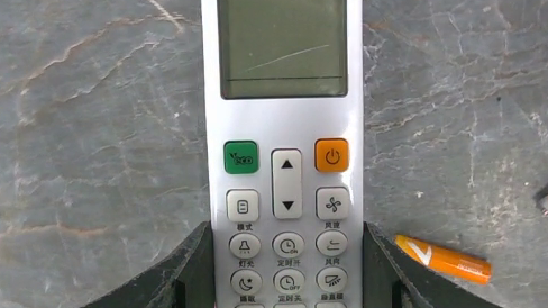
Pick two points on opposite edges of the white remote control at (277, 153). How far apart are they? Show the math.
Physical span ≈ 4.5 cm
Opposite edges: (208, 154), (362, 153)
Apparent span = √((362 - 208)² + (154 - 153)²) = 154 px
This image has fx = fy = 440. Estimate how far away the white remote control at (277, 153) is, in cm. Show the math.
Distance from the camera = focal length × physical span / apparent span = 440 × 4.5 / 154 = 12.9 cm
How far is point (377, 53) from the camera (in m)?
0.20
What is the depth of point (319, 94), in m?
0.12
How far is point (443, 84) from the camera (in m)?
0.19
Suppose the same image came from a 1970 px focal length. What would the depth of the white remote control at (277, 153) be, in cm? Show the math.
Distance from the camera = focal length × physical span / apparent span = 1970 × 4.5 / 154 = 57.6 cm
